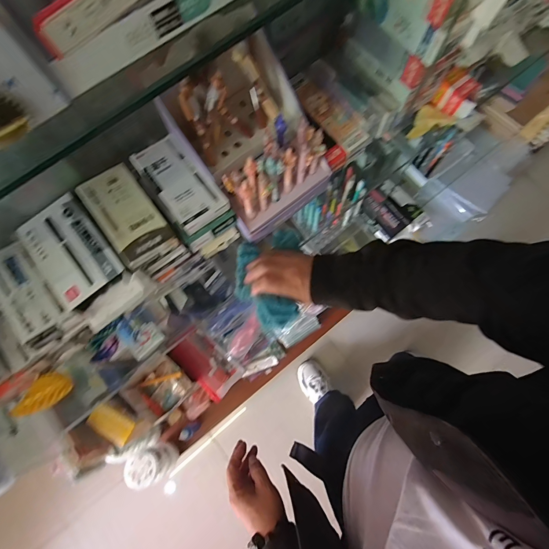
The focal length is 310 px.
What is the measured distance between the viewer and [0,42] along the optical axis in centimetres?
14.1

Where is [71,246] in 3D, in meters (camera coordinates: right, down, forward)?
(-0.272, -0.037, 0.415)

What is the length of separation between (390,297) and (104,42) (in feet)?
1.174

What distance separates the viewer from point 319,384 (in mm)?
1167

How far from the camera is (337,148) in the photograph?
1.712 feet

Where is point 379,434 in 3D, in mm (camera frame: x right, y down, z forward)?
(124, 189, 367)

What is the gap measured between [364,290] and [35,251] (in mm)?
448

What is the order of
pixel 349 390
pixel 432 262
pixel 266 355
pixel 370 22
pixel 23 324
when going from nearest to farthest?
pixel 432 262 < pixel 23 324 < pixel 370 22 < pixel 266 355 < pixel 349 390

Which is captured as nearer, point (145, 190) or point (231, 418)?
point (145, 190)

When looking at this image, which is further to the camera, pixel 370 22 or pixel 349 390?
pixel 349 390

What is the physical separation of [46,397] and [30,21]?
1.556ft

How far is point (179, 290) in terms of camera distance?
677 millimetres

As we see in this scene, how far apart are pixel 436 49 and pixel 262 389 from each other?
125.5 cm

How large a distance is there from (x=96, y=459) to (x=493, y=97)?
1402 millimetres

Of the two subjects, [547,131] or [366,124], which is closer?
[366,124]

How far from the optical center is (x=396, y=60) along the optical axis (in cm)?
47.3

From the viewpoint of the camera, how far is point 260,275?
0.461m

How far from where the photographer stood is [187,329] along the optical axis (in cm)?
81.6

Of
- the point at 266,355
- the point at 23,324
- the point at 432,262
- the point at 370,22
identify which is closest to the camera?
the point at 432,262

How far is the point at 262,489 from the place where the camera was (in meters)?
0.436

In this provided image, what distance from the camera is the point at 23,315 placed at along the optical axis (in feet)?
1.324

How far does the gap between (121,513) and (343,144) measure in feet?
5.448

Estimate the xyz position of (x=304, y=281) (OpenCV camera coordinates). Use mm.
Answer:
(43, 10, 448)
